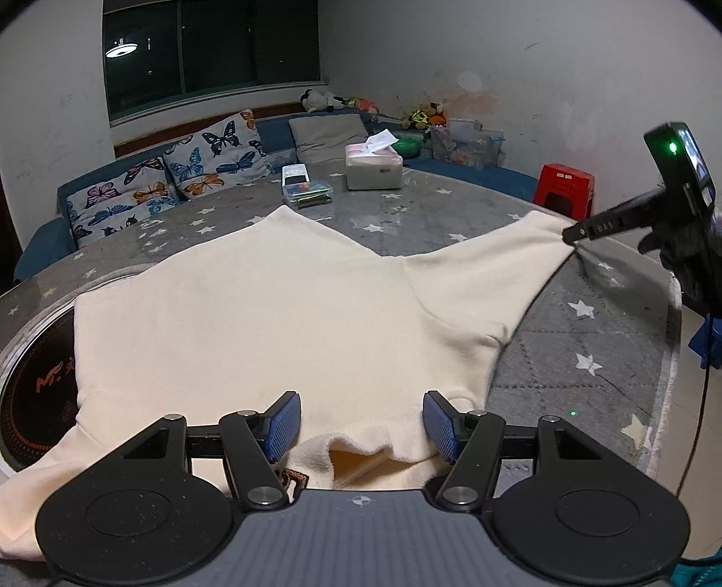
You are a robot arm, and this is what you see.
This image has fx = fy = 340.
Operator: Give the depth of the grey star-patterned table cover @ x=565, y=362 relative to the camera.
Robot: 19.6cm from the camera.
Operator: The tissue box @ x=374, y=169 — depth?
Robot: About 47.4cm.
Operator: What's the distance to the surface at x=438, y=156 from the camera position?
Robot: That's 200.1cm.
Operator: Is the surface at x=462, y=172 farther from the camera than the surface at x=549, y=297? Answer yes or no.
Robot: yes
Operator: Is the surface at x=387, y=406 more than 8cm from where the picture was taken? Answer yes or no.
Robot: yes
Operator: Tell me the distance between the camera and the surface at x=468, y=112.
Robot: That's 193.4cm.
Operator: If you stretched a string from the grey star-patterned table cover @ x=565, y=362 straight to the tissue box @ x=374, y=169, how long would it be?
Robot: 39.6cm
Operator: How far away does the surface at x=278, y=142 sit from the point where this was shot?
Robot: Looks like 199.6cm.
